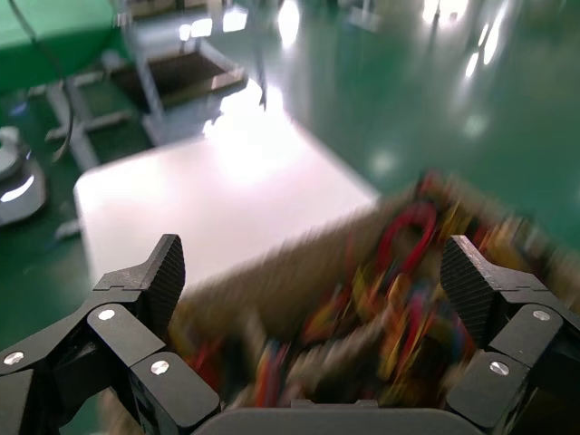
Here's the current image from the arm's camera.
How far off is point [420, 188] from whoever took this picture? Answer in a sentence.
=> Relative to the camera, point [420, 188] sits at a depth of 0.43 m.
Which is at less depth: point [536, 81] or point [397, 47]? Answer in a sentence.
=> Checking point [536, 81] against point [397, 47], the one with less depth is point [536, 81].
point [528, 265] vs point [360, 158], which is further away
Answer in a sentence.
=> Comparing how far point [528, 265] and point [360, 158] are from the camera, the farther is point [360, 158].
